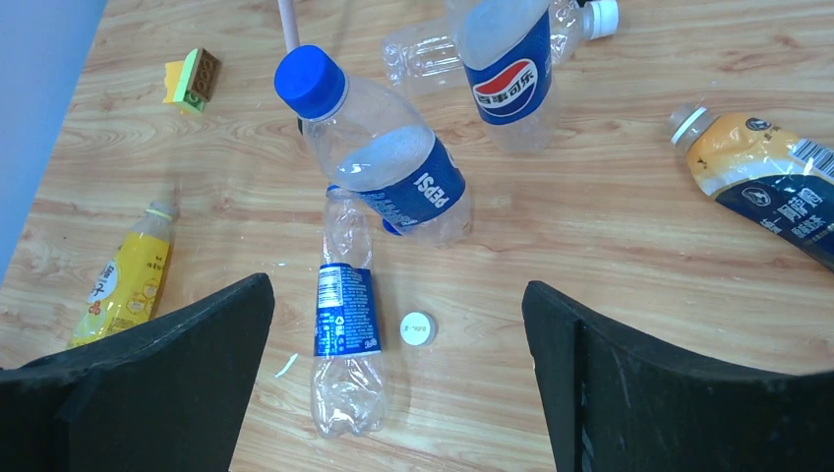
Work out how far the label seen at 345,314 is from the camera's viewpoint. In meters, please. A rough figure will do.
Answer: Around 0.35 m.
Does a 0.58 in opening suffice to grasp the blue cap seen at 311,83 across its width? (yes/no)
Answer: no
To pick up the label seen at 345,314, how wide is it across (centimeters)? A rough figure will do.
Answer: roughly 5 cm
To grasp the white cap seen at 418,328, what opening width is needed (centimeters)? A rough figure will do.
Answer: I'd say 3 cm.
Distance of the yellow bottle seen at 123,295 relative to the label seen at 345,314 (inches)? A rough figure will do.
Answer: It's about 12 in.
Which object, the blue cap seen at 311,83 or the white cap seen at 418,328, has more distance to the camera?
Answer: The white cap sits farther back.
